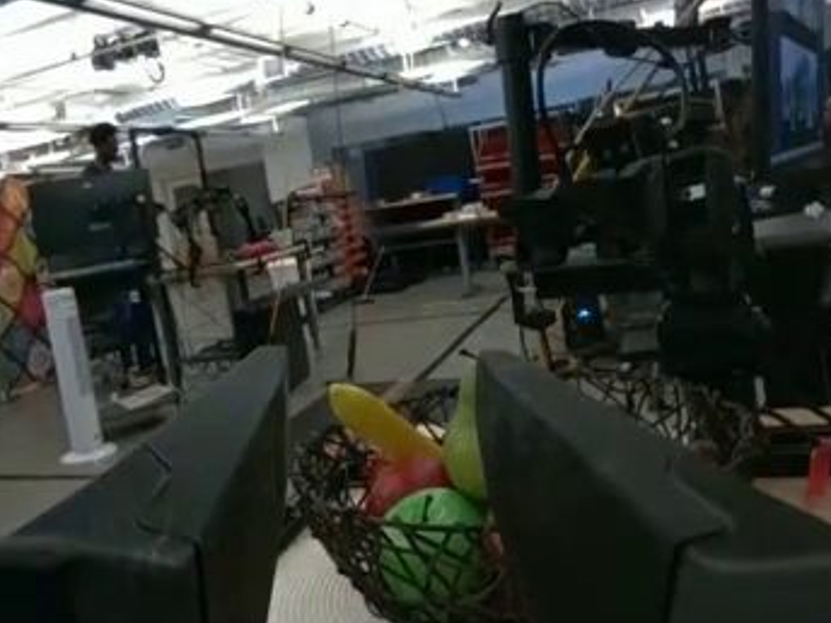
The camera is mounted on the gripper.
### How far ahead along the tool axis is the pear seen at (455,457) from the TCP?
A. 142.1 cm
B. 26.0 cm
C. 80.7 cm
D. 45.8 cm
B

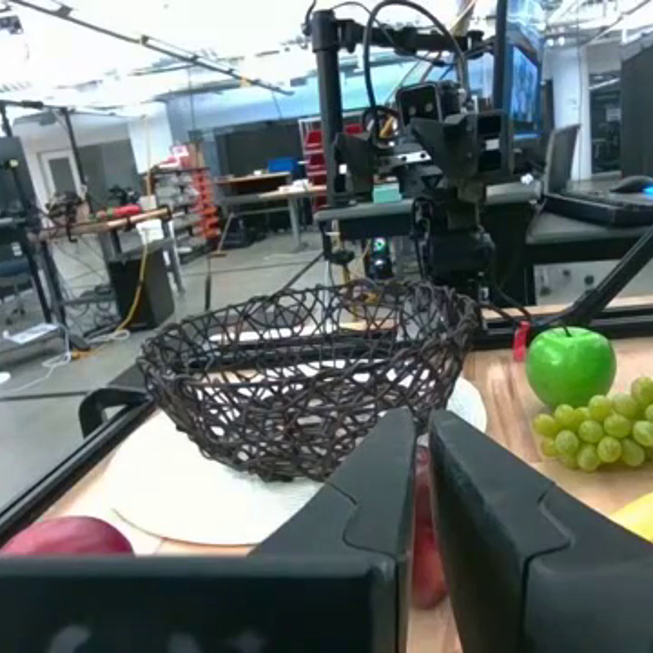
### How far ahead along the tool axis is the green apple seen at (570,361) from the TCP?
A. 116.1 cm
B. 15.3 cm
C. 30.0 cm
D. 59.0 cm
C

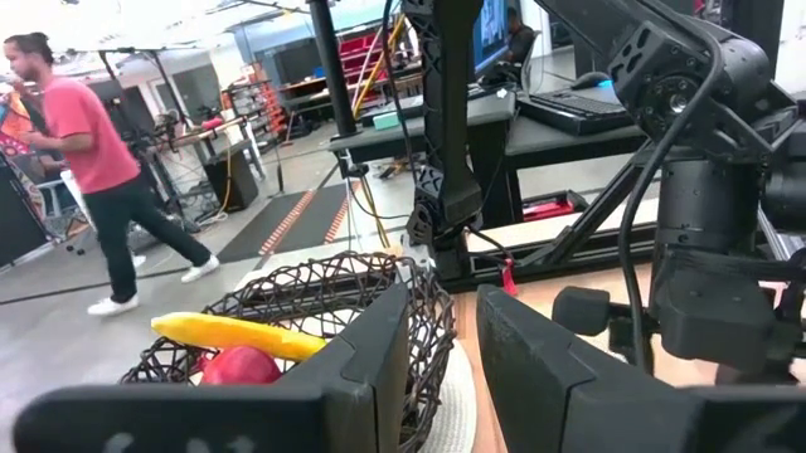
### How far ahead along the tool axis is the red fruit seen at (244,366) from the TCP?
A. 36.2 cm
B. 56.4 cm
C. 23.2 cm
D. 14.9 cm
C

